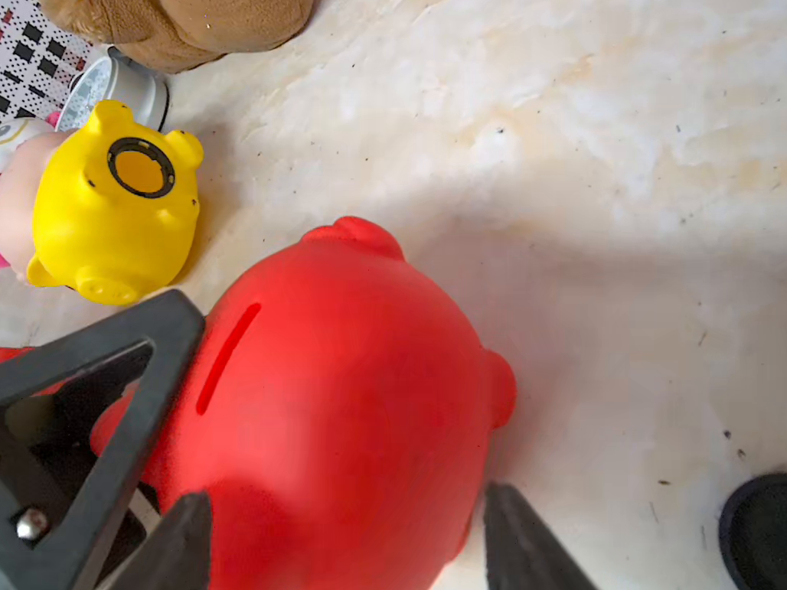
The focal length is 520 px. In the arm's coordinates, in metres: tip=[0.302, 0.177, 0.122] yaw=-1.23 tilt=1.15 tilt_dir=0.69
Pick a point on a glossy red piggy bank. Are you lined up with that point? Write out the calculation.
Glossy red piggy bank: at (340, 395)
Spot straight below the gripper: (550, 563)
Offset right in the image ≈ -0.011 m
Offset up in the image ≈ 0.029 m
Image right, in the arm's axes = (cos(yaw), sin(yaw)) = (cos(-1.23), sin(-1.23)) = (0.334, -0.942)
Image up, in the arm's axes = (-sin(yaw), cos(yaw)) = (0.942, 0.334)
Move = offset right × image right + offset up × image up = -0.011 × (0.334, -0.942) + 0.029 × (0.942, 0.334) = (0.024, 0.020) m
Target = tip + move = (0.302, 0.177) + (0.024, 0.020) = (0.326, 0.197) m
Distance to move = √(0.024² + 0.020²) = 0.031 m
Lined up (within 0.02 m)? 0.031 ≥ 0.02, so no
